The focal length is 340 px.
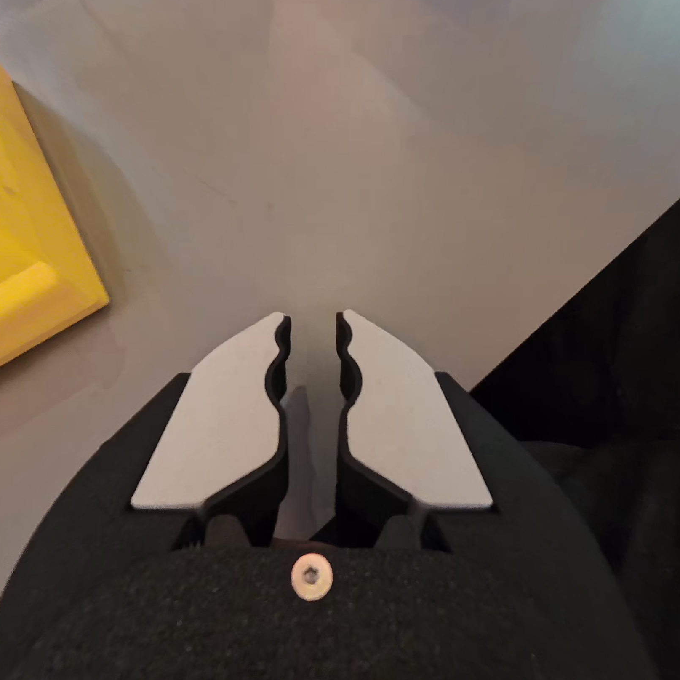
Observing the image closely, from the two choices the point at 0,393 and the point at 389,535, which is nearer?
the point at 389,535

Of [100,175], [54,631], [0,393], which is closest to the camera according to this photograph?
[54,631]

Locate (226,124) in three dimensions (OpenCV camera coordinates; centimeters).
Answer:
(-8.2, -15.5, 23.9)

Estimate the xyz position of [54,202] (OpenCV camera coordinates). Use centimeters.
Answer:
(-17.3, -8.3, 19.3)

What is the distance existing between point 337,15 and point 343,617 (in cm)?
37.4

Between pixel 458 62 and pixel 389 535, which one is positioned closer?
pixel 389 535

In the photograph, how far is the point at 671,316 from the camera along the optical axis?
0.862 ft

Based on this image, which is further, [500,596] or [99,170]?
[99,170]

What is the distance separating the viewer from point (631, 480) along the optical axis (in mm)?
226

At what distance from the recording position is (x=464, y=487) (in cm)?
6.7

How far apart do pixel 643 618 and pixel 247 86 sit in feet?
1.326

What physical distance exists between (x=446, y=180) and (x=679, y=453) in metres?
0.223

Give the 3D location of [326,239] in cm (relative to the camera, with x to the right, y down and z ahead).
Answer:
(-0.9, -6.0, 20.3)

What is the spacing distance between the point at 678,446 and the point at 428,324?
190 millimetres

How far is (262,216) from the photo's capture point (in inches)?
8.30

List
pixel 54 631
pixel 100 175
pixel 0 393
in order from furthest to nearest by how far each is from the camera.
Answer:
pixel 100 175 > pixel 0 393 > pixel 54 631

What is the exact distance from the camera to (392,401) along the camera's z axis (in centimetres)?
8.5

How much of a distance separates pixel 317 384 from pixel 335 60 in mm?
247

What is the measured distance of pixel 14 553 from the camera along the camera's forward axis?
0.151 metres

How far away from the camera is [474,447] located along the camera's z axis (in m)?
0.075

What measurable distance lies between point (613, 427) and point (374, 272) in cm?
23.3

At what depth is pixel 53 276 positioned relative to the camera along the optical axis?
0.141 m

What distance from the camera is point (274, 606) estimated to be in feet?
0.149
